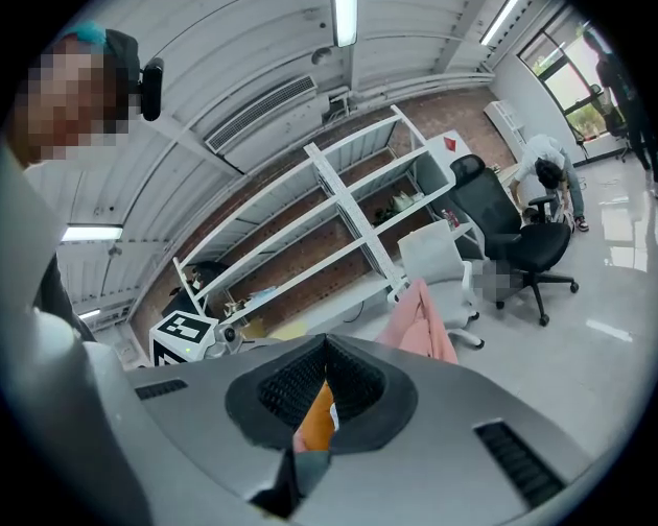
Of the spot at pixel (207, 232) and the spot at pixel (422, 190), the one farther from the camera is the spot at pixel (207, 232).
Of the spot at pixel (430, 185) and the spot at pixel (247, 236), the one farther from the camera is the spot at pixel (247, 236).
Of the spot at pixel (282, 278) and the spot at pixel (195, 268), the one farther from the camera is the spot at pixel (282, 278).
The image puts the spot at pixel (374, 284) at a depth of 1.44 metres.
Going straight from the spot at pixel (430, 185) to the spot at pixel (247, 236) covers 2.40 metres.
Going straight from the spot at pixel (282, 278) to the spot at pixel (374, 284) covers 1.23 metres.
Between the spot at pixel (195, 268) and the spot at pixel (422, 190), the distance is 2.90 metres.
